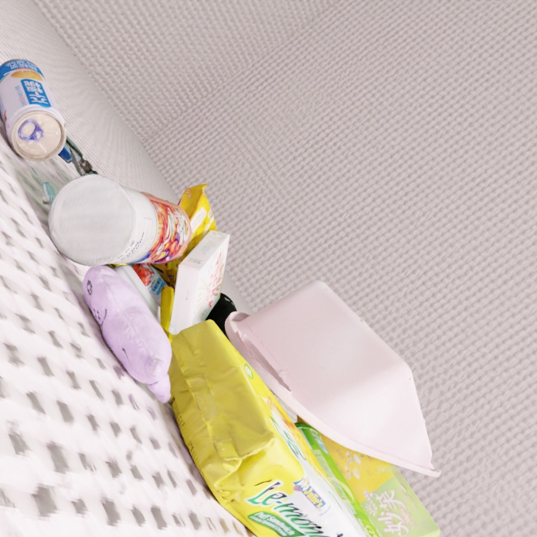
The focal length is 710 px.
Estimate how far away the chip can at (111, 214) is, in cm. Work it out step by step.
Opposite edges: (50, 204), (182, 254)
Real size parallel to the image plane ≈ 12.9 cm
Apparent size = √((182 − 50)² + (254 − 204)²) = 141 px
Distance = focal length × real size / apparent size = 710 × 12.9 / 141 = 65.0 cm
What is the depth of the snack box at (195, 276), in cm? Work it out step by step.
Opposite edges: (206, 234), (190, 327)
Real size parallel to the image plane ≈ 10.6 cm
Apparent size = √((206 − 190)² + (327 − 234)²) = 94 px
Distance = focal length × real size / apparent size = 710 × 10.6 / 94 = 80.1 cm
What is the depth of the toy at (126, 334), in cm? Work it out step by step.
Opposite edges: (86, 272), (170, 396)
Real size parallel to the image plane ≈ 10.8 cm
Apparent size = √((170 − 86)² + (396 − 272)²) = 150 px
Distance = focal length × real size / apparent size = 710 × 10.8 / 150 = 51.1 cm
